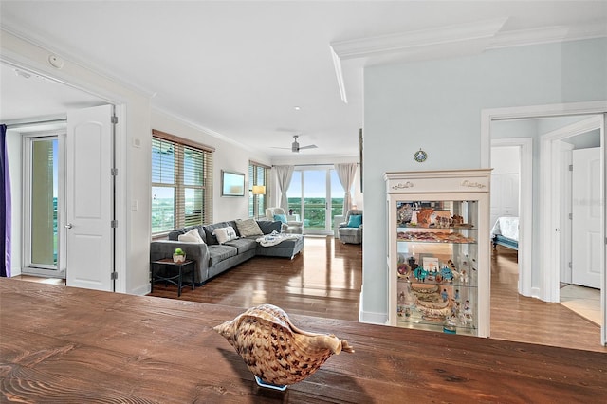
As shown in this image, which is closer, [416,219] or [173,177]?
[416,219]

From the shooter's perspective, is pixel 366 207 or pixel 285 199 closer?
pixel 366 207

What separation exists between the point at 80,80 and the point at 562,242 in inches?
250

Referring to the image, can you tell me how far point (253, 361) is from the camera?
1.72ft

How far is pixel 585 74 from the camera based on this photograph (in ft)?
7.34

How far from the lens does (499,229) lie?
600 cm

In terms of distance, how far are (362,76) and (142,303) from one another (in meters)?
2.72

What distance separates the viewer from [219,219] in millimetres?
6105

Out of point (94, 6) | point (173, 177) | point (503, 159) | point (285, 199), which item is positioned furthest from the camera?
point (285, 199)

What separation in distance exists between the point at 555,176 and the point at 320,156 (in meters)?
6.09

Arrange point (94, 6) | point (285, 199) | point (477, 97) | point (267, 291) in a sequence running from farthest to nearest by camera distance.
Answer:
point (285, 199) > point (267, 291) > point (477, 97) > point (94, 6)

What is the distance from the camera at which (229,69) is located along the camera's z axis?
2.95 metres

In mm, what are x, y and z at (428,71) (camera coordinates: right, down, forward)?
(1146, -1198, 2496)

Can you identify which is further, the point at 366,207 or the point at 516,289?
the point at 516,289

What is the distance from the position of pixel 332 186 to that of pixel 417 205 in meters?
6.65

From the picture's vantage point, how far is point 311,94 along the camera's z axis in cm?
368

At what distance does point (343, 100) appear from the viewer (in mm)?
3625

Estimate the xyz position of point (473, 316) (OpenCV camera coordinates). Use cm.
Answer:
(135, 91, 215)

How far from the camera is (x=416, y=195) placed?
7.14 feet

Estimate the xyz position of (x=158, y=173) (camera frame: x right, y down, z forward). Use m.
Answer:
(-2.41, -0.48, 4.52)

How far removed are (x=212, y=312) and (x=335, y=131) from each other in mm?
5251

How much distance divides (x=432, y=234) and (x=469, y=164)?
758 mm

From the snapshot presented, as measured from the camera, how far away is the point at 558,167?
3.24m
